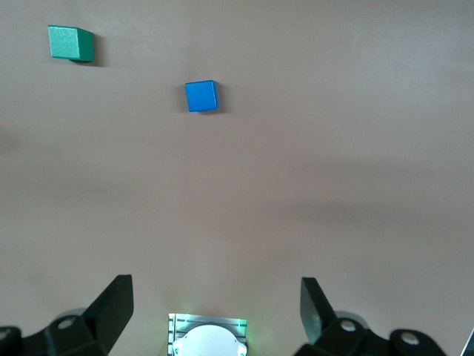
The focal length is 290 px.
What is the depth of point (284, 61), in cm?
52.7
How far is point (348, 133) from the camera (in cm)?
56.7
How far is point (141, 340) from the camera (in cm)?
72.4
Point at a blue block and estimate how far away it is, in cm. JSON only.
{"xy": [201, 93], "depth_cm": 49.5}
